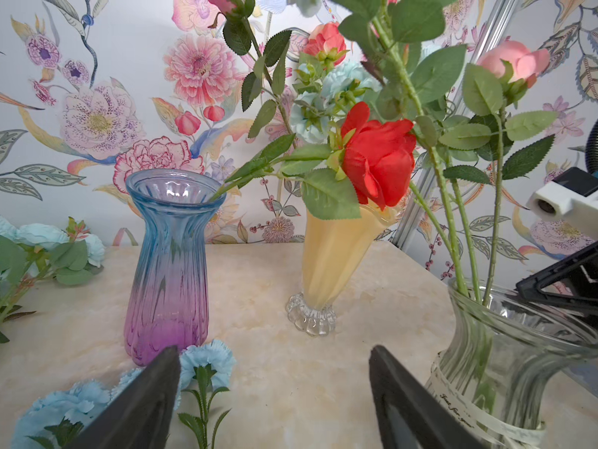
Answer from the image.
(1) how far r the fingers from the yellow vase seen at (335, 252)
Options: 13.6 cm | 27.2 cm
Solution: 27.2 cm
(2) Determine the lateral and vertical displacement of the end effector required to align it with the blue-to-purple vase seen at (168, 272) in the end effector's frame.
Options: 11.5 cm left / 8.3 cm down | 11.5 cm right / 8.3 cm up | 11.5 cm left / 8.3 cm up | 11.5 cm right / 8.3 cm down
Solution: 11.5 cm left / 8.3 cm down
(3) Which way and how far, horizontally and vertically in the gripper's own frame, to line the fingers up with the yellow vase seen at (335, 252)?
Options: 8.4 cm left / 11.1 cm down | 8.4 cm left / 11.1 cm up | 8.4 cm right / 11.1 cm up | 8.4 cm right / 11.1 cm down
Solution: 8.4 cm right / 11.1 cm down
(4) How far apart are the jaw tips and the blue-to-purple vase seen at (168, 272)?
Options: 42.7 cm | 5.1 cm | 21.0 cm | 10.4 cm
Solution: 21.0 cm
